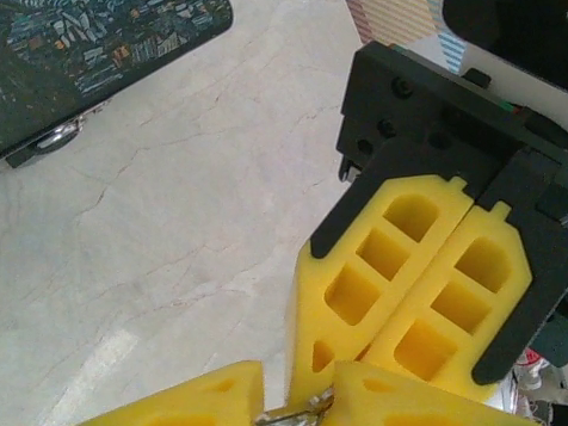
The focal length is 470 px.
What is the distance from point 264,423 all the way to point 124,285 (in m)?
0.24

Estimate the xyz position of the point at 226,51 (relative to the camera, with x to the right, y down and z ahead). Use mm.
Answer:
(-50, -141, 409)

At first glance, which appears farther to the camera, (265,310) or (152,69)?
(265,310)

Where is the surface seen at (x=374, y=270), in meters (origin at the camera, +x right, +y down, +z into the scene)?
(0.020, 0.013, 0.106)

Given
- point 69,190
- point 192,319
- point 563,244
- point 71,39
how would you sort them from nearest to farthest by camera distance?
point 563,244
point 71,39
point 69,190
point 192,319

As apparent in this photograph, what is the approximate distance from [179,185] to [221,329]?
11.5 centimetres

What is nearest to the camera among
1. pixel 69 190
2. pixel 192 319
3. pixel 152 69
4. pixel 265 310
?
pixel 152 69

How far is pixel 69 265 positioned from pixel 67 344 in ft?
0.15

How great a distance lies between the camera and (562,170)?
0.357 feet

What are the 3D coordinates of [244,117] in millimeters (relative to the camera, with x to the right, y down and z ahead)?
(-35, -85, 416)

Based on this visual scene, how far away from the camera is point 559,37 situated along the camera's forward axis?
8.9 cm

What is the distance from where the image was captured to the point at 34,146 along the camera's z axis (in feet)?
0.77

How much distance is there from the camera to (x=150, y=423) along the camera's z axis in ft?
0.23

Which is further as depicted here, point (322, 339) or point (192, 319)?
point (192, 319)

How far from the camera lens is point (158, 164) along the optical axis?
33.7cm

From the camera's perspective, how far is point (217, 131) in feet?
1.28

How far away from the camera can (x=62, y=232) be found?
277mm

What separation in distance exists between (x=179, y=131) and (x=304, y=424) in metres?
0.29

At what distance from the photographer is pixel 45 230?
0.27m

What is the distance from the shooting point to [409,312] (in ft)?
0.33

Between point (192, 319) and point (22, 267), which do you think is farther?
point (192, 319)

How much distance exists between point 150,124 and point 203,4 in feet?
0.33

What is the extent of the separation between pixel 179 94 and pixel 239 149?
71 mm
